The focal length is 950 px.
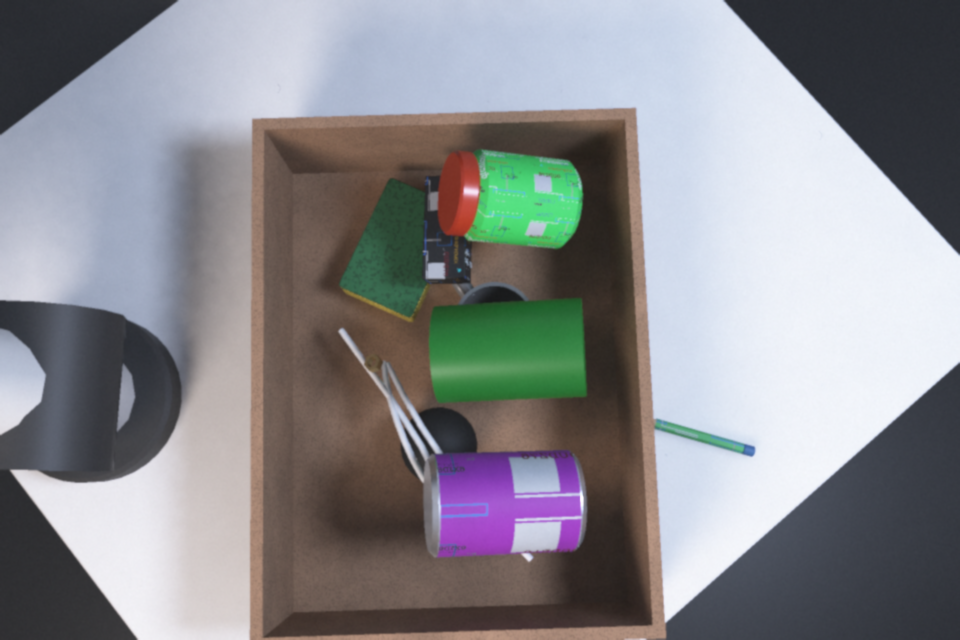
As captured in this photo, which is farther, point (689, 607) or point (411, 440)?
point (689, 607)

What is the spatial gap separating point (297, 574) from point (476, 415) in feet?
0.664

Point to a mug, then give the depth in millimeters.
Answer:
(508, 351), 680 millimeters

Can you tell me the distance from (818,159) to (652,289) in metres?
0.195

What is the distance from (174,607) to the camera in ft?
2.646

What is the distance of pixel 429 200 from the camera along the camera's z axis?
764 mm

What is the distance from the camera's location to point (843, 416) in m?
0.831

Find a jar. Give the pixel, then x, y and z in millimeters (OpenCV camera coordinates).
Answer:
(509, 198), at (22, -89, 699)

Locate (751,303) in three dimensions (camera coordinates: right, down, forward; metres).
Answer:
(0.240, -0.015, 0.845)

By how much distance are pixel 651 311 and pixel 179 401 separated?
41.8cm

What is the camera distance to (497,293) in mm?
801

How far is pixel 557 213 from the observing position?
0.713m

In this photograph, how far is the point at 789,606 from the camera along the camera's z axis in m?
1.524

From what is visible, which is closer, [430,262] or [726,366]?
[430,262]

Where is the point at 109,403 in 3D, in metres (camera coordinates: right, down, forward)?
(-0.277, 0.062, 0.714)

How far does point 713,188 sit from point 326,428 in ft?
1.330

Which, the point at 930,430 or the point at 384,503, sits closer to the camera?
the point at 384,503

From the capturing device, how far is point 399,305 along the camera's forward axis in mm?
806

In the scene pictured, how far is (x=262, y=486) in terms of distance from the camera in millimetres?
703
